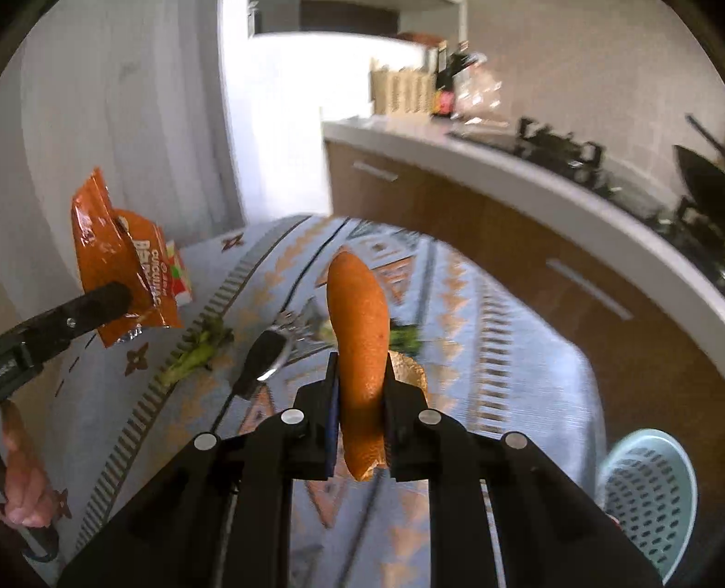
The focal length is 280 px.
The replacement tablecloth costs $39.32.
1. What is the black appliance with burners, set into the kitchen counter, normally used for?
It is normally used for cooking food in pots and pans.
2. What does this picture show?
A black gripper holds a carrot above a kitchen table with a patterned cloth, while another gripper on the left holds an orange packet, with a counter and stove in the background.
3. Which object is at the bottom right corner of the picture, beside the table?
It is a pale green plastic basket with holes in it.
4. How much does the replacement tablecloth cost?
The replacement tablecloth costs $39.32.
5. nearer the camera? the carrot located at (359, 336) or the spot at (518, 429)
It looks like the carrot located at (359, 336) is nearer.
